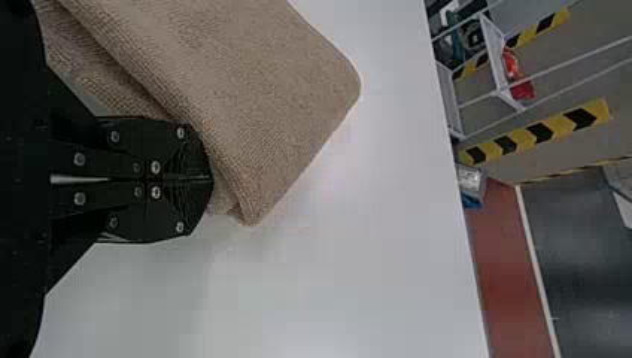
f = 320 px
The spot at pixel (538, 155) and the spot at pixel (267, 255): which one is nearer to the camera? spot at pixel (267, 255)
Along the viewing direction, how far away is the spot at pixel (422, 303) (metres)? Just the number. 0.32
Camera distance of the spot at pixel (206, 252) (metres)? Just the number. 0.20
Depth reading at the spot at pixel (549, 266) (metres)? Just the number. 2.62
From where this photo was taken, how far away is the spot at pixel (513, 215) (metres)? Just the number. 2.50
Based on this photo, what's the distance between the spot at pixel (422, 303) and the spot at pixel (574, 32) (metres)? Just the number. 2.14
